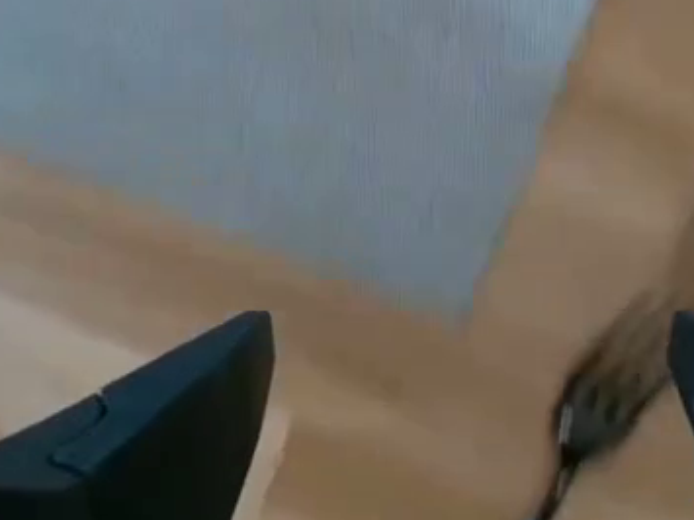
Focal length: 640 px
Seen from the camera, the surface at <440, 259> lies at a depth of 17 cm.
From where the picture was taken, the surface at <114, 43> is about 18 cm away.
The surface at <440, 259> and the surface at <272, 217> sit about 5 cm from each other.
Relative to the camera, the surface at <153, 53> sits at a depth of 18 cm.
The estimated depth of the surface at <147, 169> from the camera is 18 cm.
The camera is separated from the surface at <374, 108> by 17 cm.
The direct distance between the surface at <153, 53> and the surface at <558, 298> works out to 13 cm.
